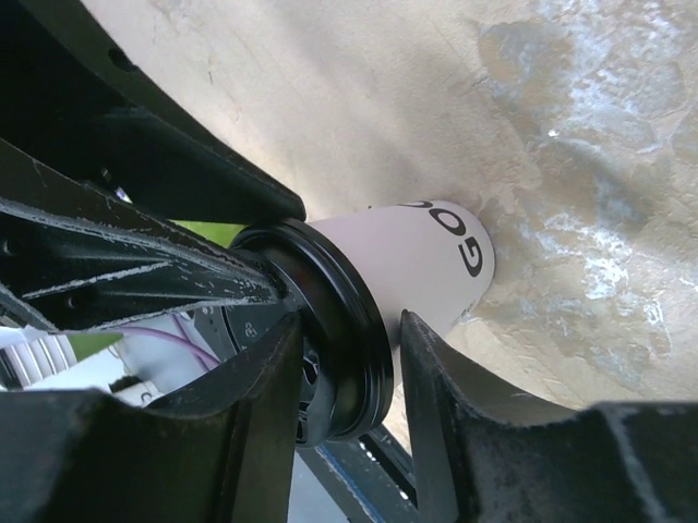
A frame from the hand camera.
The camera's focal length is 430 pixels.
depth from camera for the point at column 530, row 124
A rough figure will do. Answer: 7 inches.
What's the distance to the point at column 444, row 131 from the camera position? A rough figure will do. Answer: 8 inches.
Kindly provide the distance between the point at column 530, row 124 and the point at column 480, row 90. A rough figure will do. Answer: 1 inch.
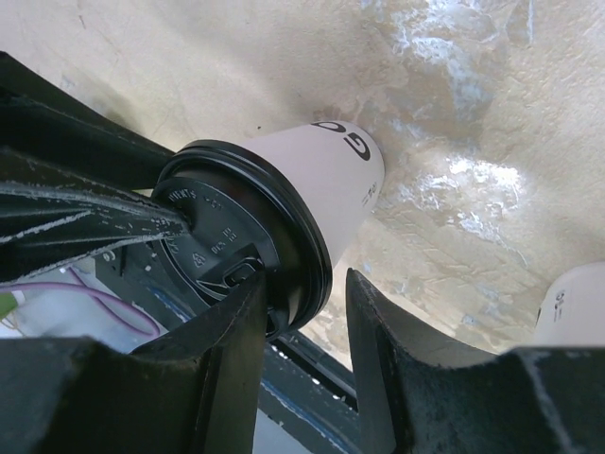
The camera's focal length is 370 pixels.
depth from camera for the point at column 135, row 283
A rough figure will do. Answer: 17 inches.
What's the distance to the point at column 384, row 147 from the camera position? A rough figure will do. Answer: 9 inches.
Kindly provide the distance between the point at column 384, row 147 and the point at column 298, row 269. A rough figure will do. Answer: 5 inches.
